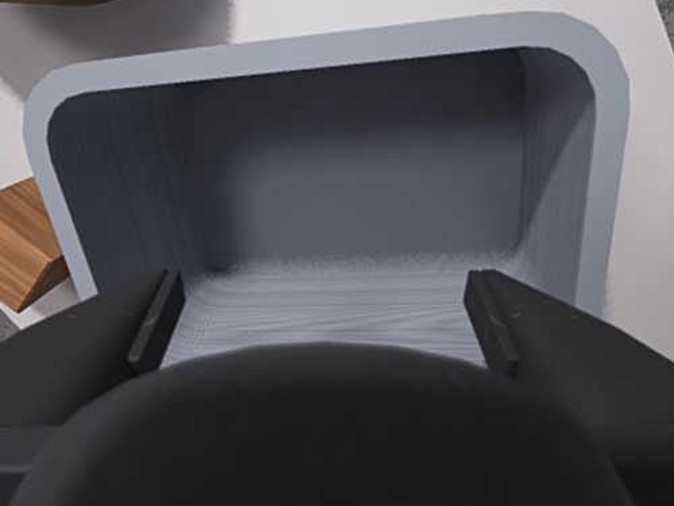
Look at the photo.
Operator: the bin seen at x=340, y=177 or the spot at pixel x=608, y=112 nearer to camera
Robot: spot at pixel x=608, y=112
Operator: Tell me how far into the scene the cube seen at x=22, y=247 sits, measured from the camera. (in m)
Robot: 0.182
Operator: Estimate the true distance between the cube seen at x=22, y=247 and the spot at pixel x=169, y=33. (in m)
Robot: 0.097
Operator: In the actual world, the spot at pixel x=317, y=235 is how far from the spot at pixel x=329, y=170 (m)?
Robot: 0.028
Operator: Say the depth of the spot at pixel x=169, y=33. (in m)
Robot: 0.175
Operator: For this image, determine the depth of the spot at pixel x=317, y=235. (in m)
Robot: 0.198
